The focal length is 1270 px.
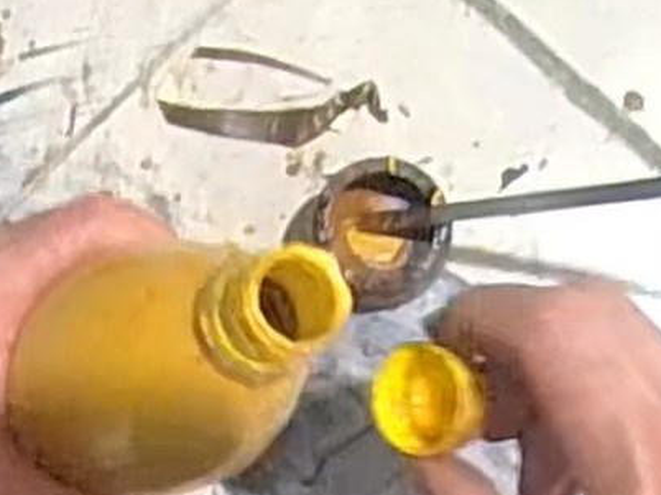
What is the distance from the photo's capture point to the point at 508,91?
1.838 ft

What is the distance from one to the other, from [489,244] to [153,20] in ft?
0.591

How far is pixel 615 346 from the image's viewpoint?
297 millimetres

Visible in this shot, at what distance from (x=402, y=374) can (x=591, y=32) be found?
26.5 cm

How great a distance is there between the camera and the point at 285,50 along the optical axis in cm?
56.8

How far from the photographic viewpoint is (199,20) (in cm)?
57.3

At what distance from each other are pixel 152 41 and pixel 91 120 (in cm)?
4.4

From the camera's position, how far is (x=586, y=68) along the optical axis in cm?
55.8

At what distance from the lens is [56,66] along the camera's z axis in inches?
22.60

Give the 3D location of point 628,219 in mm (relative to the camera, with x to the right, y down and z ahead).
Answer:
(131, -12, 555)

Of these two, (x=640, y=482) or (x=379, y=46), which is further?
(x=379, y=46)

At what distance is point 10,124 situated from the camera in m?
0.573

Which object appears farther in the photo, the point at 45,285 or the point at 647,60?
the point at 647,60

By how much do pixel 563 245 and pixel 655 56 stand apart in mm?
93

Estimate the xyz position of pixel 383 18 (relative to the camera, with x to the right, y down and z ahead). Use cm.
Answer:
(2.4, -10.2, 56.7)

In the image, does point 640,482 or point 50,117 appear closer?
point 640,482

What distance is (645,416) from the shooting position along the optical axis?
0.929 ft

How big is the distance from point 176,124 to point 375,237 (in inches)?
4.15

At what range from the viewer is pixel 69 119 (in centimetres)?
57.0

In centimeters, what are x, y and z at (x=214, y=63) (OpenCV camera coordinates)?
(-5.2, -8.2, 56.9)

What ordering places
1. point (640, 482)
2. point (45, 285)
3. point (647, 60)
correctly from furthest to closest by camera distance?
point (647, 60), point (45, 285), point (640, 482)

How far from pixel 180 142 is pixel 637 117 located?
0.663ft

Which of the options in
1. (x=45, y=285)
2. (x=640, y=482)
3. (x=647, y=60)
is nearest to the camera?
(x=640, y=482)
